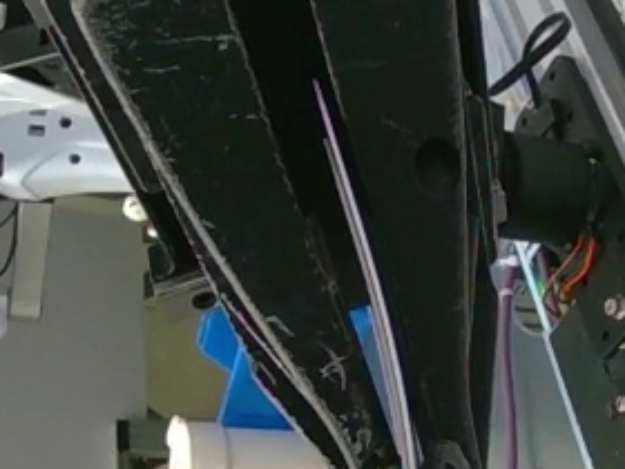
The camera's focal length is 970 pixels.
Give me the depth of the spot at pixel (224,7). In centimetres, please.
14.5 centimetres.
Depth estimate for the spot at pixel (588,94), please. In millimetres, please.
592 millimetres.
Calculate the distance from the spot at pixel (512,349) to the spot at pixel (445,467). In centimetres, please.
53.3 centimetres.
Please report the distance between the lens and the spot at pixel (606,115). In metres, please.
0.574 metres.
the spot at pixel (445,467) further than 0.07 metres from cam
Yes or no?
Yes.
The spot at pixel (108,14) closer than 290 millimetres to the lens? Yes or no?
Yes.
